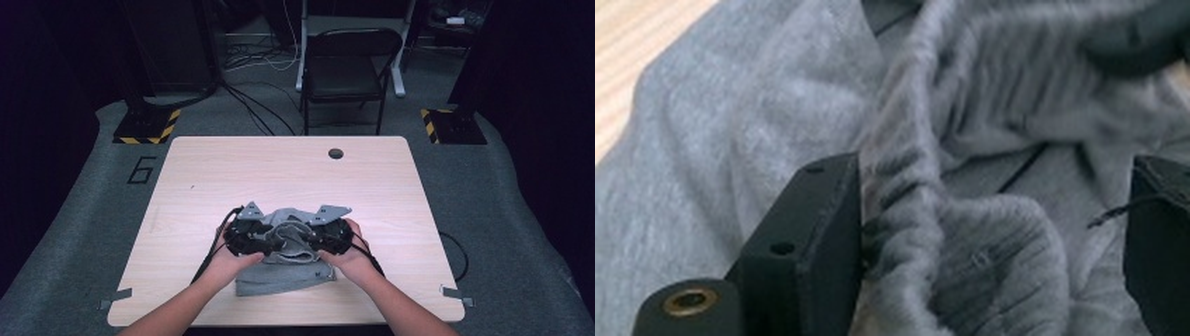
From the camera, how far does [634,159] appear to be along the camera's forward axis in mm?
173

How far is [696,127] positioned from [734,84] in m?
0.02

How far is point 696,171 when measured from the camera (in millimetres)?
168

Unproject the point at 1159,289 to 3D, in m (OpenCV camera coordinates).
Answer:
(0.039, 0.018, 0.081)

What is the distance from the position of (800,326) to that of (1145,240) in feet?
0.17

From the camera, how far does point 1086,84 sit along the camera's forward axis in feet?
0.51

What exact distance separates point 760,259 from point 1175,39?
0.10 meters

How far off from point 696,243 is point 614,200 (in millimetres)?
27

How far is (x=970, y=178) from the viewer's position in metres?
0.18

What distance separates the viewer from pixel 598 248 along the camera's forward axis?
15.7 centimetres

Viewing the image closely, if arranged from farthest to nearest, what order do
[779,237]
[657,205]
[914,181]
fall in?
[657,205] → [914,181] → [779,237]

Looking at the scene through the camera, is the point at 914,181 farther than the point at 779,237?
Yes

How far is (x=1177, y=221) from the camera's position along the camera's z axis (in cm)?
7.7

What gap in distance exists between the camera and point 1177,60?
126 millimetres

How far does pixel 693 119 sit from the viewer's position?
0.575ft

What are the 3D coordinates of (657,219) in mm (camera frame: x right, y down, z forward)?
(-62, 14, 161)

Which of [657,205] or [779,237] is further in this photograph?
[657,205]

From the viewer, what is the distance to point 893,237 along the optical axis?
0.10 meters

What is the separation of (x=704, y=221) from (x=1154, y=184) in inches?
4.69

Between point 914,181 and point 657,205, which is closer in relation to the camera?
point 914,181

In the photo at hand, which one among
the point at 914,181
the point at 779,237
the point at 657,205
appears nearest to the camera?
the point at 779,237

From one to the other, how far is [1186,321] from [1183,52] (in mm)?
72

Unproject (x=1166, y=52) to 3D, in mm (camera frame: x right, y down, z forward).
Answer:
(61, -26, 124)
